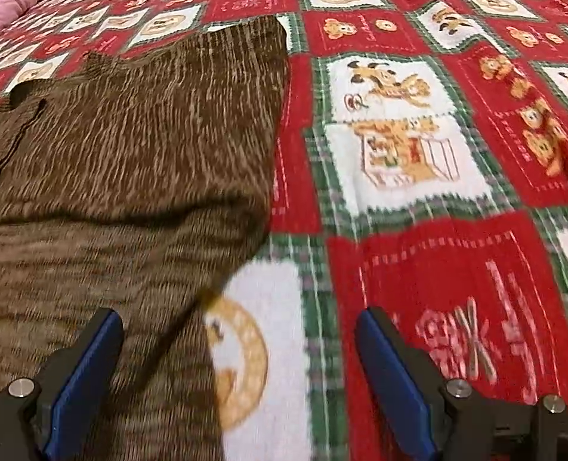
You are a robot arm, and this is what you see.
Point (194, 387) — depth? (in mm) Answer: about 100 millimeters
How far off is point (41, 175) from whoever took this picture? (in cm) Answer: about 17.8 centimeters
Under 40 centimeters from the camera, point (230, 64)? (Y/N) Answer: Y
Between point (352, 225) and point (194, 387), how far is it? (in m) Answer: about 0.081 meters
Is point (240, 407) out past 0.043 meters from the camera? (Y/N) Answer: Y
